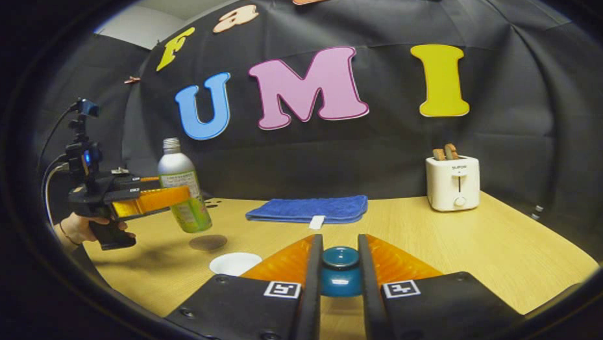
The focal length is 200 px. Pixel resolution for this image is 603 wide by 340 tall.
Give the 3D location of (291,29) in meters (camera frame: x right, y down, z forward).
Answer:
(-0.060, -0.475, 0.434)

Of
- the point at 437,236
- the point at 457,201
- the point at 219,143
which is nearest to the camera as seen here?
the point at 437,236

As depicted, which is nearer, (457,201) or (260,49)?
(457,201)

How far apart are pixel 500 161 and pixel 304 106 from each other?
63.4cm

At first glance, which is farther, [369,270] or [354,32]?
[354,32]

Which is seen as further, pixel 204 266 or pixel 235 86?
pixel 235 86

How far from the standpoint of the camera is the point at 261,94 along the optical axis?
0.545 metres

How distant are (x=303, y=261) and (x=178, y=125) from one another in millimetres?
893

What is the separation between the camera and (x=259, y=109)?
1.860ft

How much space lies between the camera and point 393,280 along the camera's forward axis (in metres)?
0.071

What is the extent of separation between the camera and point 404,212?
0.415 meters

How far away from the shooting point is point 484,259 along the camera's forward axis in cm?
14.8

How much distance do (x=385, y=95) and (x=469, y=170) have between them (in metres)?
0.297

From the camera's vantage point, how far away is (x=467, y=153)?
1.309 ft

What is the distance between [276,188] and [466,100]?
2.194 ft

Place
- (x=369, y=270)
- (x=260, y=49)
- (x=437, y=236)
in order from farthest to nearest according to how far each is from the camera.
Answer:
1. (x=260, y=49)
2. (x=437, y=236)
3. (x=369, y=270)

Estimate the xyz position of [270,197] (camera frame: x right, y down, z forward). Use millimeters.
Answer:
(-113, 110, 685)

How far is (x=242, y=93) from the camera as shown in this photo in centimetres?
56.3

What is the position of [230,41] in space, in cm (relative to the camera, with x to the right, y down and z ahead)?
(-29.1, -51.4, 50.3)

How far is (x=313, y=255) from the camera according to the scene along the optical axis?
108mm

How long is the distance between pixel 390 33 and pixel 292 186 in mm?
610

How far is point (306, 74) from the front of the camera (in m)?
0.481

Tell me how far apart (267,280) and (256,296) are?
0.020 metres
